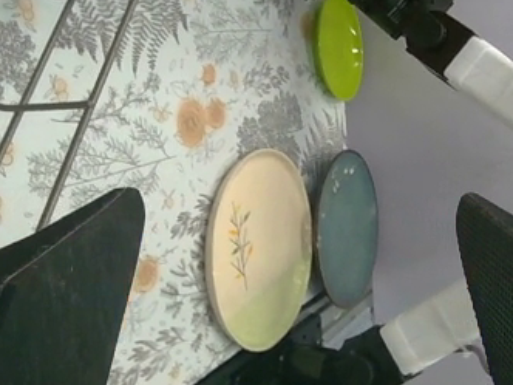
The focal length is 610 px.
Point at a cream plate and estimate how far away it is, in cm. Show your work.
Pixel: (258, 238)
Endpoints: (258, 152), (258, 350)
Apparent size = 350 - 152 = 198 px
Real size ≈ 20.5 cm
Depth = focal length × real size / apparent size = 610 × 20.5 / 198 = 63.2 cm
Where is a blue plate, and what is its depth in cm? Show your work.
Pixel: (348, 198)
Endpoints: (346, 150), (346, 306)
Apparent size = 306 - 150 = 156 px
Real size ≈ 20.7 cm
Depth = focal length × real size / apparent size = 610 × 20.7 / 156 = 80.9 cm
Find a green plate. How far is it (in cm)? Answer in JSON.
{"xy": [337, 25], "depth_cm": 84.3}
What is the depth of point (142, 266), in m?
0.494
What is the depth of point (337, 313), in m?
0.833
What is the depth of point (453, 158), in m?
0.871
